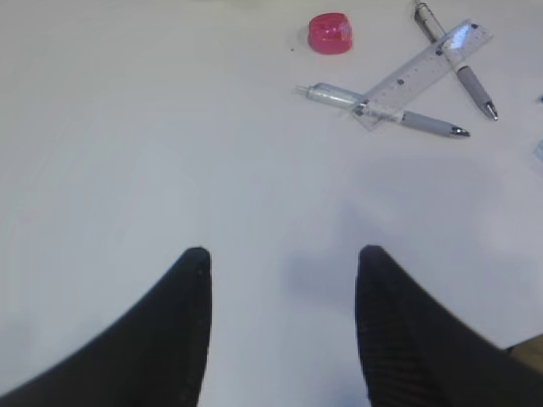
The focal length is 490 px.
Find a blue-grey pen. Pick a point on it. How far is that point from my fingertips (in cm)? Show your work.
Where the fingertips would meet: at (284, 282), depth ≈ 12.0 cm
Blue-grey pen: at (326, 94), depth ≈ 42.1 cm
Ahead = object depth − fingertip depth = 42.1 − 12.0 = 30.1 cm
Right of the fingertips ≈ 4.2 cm
Down from the fingertips ≈ -8.3 cm
Straight-line distance = √(ahead² + right² + down²) = √(30.1² + 4.2² + (-8.3)²) = 31.5 cm
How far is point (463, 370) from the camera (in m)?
0.07
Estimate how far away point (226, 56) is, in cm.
45.4
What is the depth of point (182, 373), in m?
0.09
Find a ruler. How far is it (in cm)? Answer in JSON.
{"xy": [430, 65], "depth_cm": 43.4}
